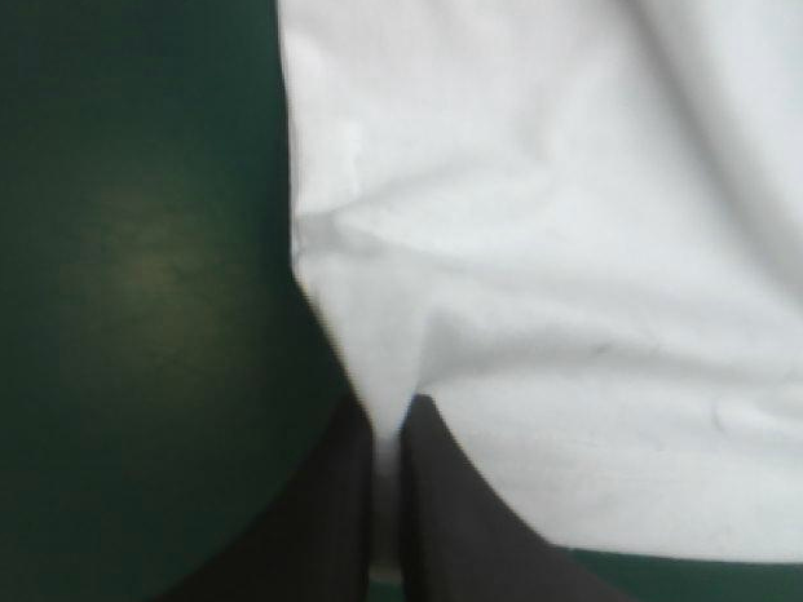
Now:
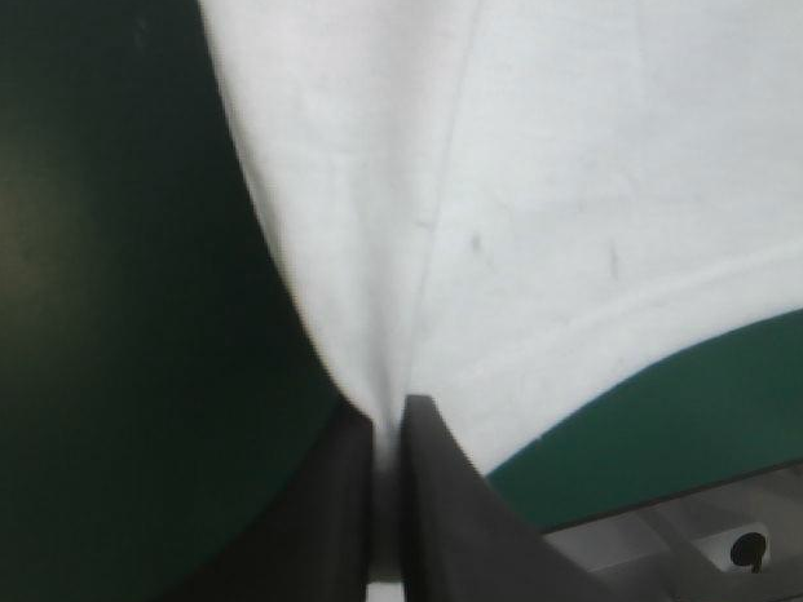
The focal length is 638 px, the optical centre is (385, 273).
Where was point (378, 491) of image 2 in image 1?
on the gripper
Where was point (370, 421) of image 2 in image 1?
on the gripper
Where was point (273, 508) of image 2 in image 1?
on the gripper
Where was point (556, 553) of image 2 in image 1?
on the gripper
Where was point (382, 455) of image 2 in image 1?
on the gripper
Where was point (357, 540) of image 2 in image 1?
on the gripper
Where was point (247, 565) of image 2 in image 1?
on the gripper
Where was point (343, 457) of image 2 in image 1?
on the gripper
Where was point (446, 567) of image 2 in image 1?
on the gripper
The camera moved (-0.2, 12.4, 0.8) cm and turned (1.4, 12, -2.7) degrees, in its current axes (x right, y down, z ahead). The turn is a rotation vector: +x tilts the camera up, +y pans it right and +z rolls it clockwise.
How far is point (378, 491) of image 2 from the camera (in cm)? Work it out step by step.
In image 1: it moves with the camera, so can't triangulate
Estimated depth ≈ 10.1 cm
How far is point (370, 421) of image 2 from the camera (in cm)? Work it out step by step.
In image 1: it moves with the camera, so can't triangulate
Estimated depth ≈ 10.4 cm
